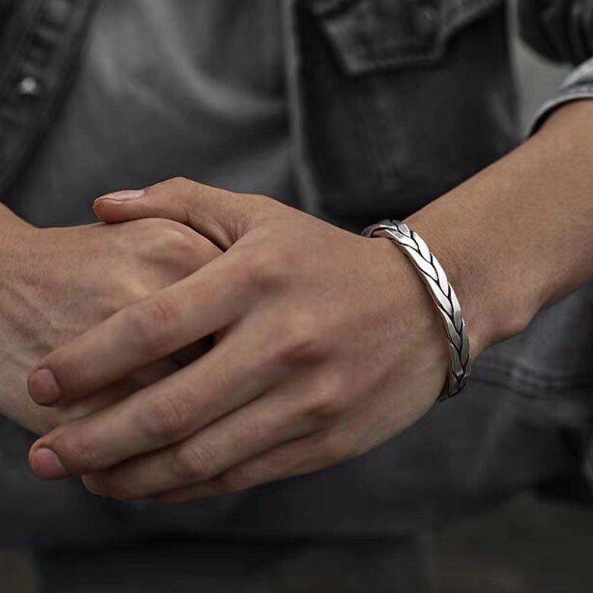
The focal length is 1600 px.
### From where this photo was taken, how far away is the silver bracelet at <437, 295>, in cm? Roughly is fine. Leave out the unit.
62

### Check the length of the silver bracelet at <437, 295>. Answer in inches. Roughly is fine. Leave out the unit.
3

